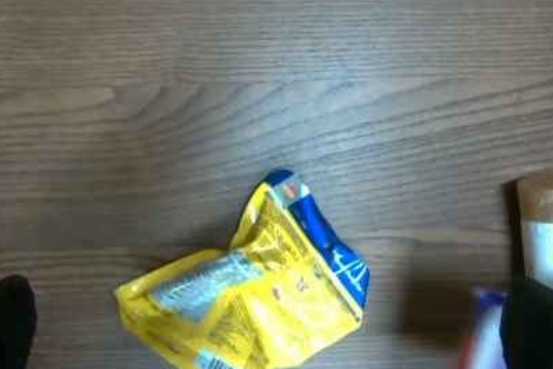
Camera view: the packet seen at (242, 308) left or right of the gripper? left
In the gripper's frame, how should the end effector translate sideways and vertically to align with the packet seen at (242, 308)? 0.01 m left, 0.19 m down
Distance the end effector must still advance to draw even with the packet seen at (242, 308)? 0.17 m
